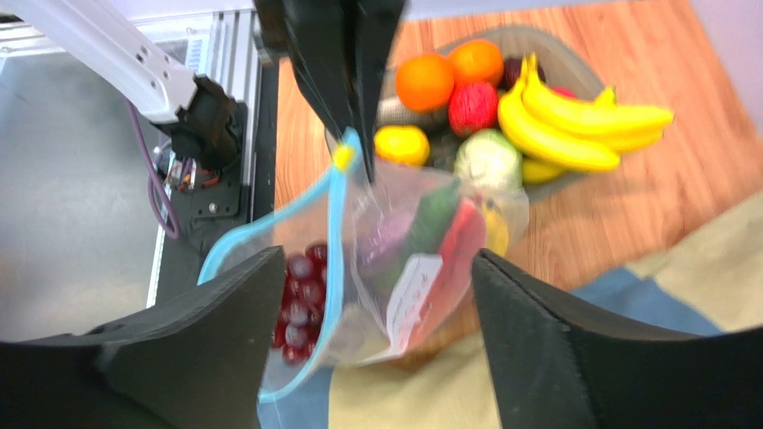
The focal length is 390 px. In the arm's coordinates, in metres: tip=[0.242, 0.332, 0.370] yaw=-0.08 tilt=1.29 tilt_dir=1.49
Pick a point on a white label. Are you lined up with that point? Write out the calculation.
White label: at (425, 264)
Where the gripper would land, going straight down: (381, 316)
Gap right in the picture: about 0.034 m
Gap up in the picture: about 0.038 m
Picture right, in the arm's axes = (cos(yaw), sin(yaw)) = (cos(-0.08), sin(-0.08)) = (0.997, -0.080)
Picture up, in the arm's axes = (-sin(yaw), cos(yaw)) = (0.080, 0.997)
Move = gap right * picture right + gap up * picture up = 0.034 * (0.997, -0.080) + 0.038 * (0.080, 0.997) = (0.037, 0.035) m
Goal = tip + move = (0.242, 0.332) + (0.037, 0.035) = (0.279, 0.367) m
Length of the move = sqrt(0.037^2 + 0.035^2) = 0.051 m
Lined up (within 0.02 m)? 0.051 >= 0.02, so no
